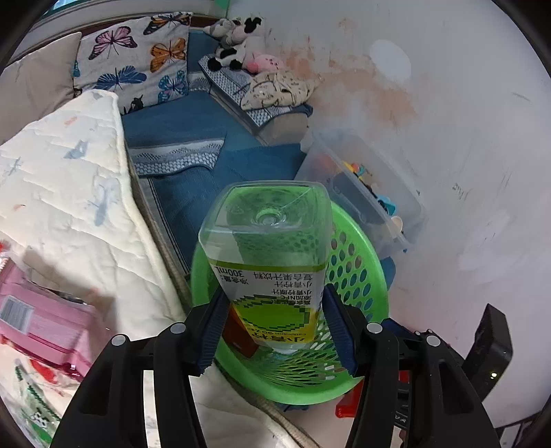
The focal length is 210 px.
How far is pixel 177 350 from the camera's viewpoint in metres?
0.063

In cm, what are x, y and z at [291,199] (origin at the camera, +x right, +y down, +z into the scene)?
(0.7, -1.6, 9.2)

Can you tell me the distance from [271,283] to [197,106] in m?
1.058

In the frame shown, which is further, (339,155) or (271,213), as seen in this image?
(339,155)

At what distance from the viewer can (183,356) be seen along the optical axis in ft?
0.209

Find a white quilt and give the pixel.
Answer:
(62, 193)

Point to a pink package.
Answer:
[41, 321]

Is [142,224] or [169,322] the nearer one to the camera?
[169,322]

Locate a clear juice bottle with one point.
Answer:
[269, 262]

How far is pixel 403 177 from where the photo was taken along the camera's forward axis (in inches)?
26.69

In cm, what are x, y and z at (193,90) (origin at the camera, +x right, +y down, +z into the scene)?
(-44.7, -79.3, 91.2)

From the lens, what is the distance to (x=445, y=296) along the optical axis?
67.7cm

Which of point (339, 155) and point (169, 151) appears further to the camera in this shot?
point (339, 155)

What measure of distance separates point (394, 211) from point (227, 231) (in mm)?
755

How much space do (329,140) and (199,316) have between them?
69.6cm

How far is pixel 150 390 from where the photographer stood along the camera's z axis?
0.112 metres

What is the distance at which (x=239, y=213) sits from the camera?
3.49 inches

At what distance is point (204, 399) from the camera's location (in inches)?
5.01

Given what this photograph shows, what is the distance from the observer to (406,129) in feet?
1.930

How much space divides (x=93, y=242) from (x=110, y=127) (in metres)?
0.197
